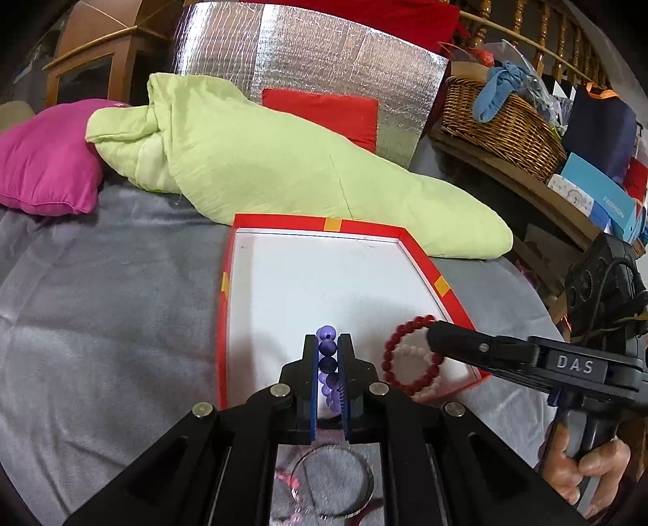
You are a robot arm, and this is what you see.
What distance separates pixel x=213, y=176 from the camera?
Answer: 28.3 cm.
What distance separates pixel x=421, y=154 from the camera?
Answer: 93.7 cm.
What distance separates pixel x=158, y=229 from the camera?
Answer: 31.1 cm.
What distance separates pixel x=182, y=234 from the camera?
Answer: 30.5 cm.
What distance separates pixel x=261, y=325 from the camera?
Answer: 22.9 cm.
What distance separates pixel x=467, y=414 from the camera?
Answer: 5.8 cm.
